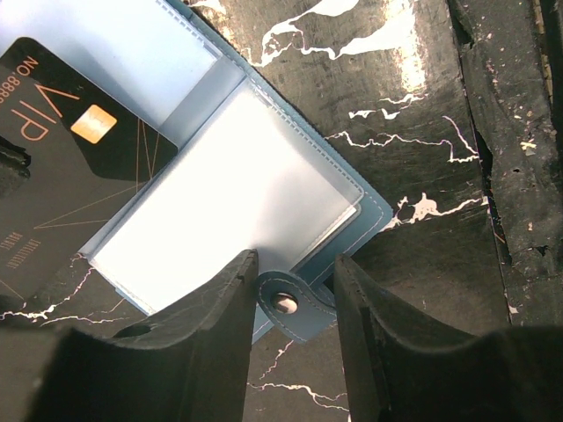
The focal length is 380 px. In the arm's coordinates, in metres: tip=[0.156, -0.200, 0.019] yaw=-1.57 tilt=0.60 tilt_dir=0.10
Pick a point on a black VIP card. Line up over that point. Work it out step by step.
Black VIP card: pixel (7, 239)
Spot straight below the gripper: (294, 259)
Error right in the picture ~ -0.093 m
Error up in the picture ~ 0.015 m
Picture right, in the arm's axes = (cos(yaw), sin(yaw)) = (cos(-1.57), sin(-1.57)) = (0.001, -1.000)
Picture up, in the arm's axes = (-sin(yaw), cos(yaw)) = (1.000, 0.001)
Move = error right * picture right + error up * picture up = -0.093 * (0.001, -1.000) + 0.015 * (1.000, 0.001) = (0.015, 0.093) m
Target = tip + move = (0.156, -0.200) + (0.015, 0.093) = (0.171, -0.107) m
Distance to move = sqrt(0.015**2 + 0.093**2) = 0.094 m
Already lined up (within 0.02 m)? 0.094 >= 0.02, so no
